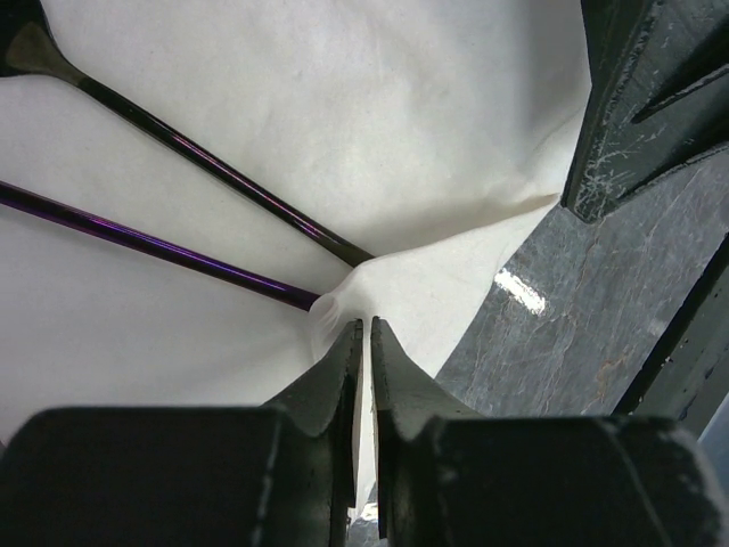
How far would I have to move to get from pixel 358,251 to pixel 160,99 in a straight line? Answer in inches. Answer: Approximately 2.9 inches.
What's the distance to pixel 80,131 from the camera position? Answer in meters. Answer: Approximately 0.107 meters.
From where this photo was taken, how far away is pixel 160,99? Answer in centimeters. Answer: Approximately 11.3 centimeters.
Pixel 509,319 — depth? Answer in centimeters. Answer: Approximately 20.5 centimeters.
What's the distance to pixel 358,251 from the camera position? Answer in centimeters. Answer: Approximately 15.2 centimeters.
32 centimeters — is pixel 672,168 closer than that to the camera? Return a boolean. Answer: True
